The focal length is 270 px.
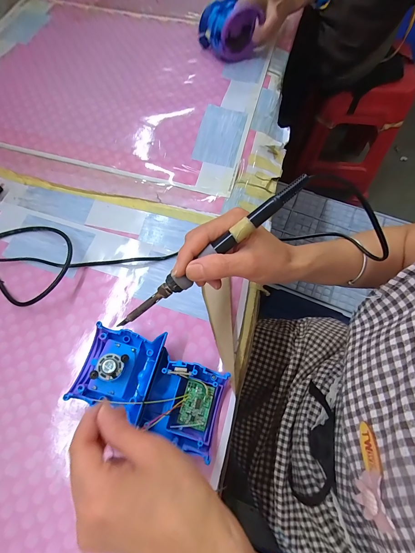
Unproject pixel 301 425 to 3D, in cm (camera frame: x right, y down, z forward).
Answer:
(13.9, 22.1, 39.6)

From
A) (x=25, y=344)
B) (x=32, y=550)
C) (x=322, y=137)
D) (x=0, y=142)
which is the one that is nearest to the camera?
(x=32, y=550)

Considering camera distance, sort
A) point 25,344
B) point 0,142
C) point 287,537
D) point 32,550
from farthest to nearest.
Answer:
point 0,142 > point 287,537 > point 25,344 > point 32,550

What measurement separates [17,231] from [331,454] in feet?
1.66

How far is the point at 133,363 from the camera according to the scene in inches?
11.41

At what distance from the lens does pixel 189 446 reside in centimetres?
26.1

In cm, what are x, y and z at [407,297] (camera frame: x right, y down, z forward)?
(18.0, 1.9, 24.1)

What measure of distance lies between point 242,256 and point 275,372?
12.41 inches

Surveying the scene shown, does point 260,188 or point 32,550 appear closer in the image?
point 32,550

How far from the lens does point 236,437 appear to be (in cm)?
46.5

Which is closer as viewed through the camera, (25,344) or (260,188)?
(25,344)

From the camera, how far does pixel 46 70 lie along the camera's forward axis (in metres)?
0.48

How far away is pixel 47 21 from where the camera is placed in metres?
0.54

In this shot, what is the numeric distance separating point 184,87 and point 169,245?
11.81 inches

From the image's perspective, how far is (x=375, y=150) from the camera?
104.9 cm

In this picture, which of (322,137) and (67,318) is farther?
(322,137)

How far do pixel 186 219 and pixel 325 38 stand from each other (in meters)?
0.72

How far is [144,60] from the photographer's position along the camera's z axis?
1.633 ft

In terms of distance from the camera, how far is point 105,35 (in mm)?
528

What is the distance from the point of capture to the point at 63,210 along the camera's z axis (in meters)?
0.39

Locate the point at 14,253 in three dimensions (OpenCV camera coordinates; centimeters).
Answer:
(-26.6, -3.2, 37.0)

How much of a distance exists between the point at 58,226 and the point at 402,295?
0.42 meters

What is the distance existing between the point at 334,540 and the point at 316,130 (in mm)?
1170
